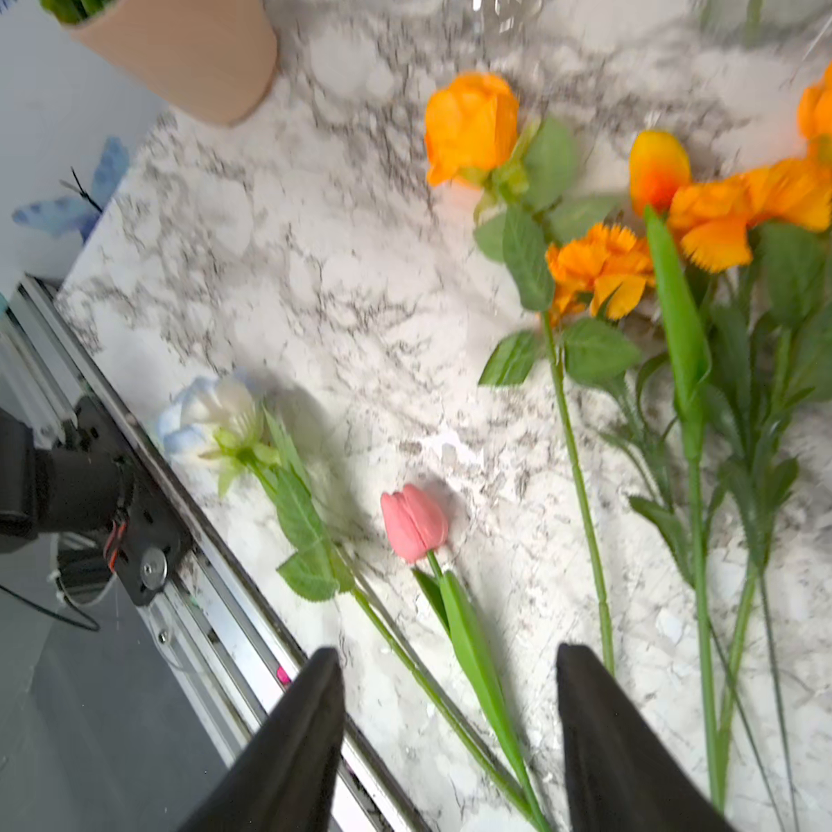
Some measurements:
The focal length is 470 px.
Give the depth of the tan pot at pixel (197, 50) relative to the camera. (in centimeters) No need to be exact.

34

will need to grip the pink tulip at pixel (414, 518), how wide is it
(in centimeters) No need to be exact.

3

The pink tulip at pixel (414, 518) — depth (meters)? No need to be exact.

0.27

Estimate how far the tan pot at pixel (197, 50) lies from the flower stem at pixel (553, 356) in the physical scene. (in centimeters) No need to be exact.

34

